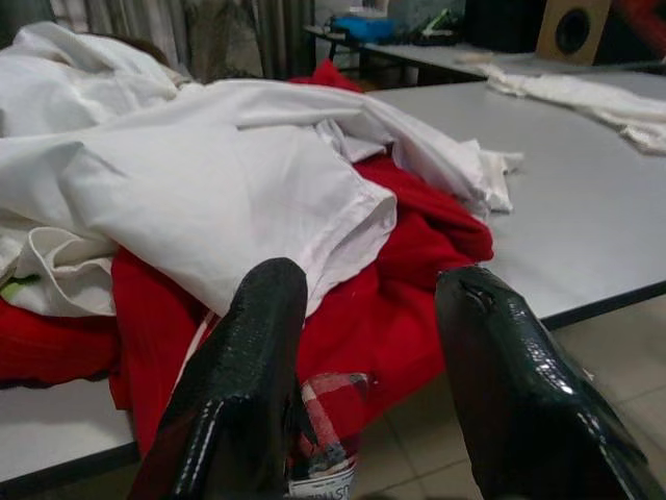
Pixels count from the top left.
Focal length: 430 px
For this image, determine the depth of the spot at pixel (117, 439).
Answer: Approximately 0.200 m.
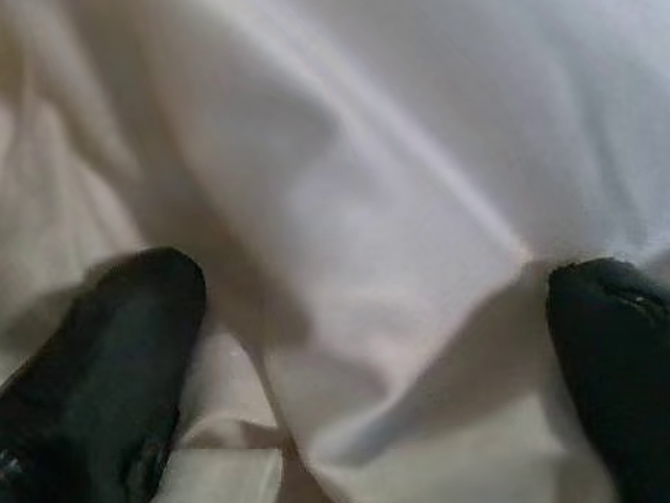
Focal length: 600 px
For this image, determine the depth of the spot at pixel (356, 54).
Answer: Approximately 0.083 m.
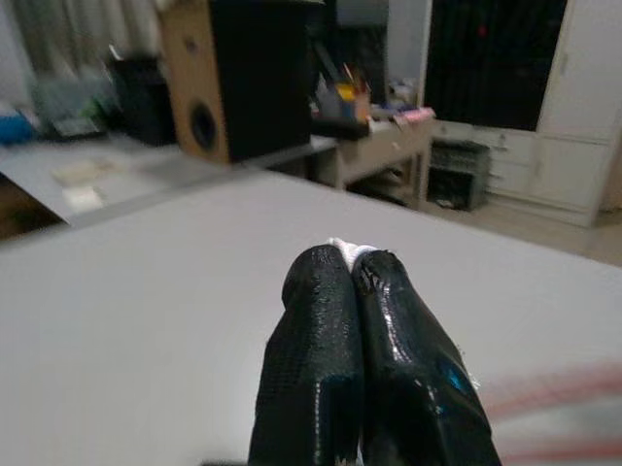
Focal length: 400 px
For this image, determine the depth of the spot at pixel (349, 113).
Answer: Approximately 1.075 m.
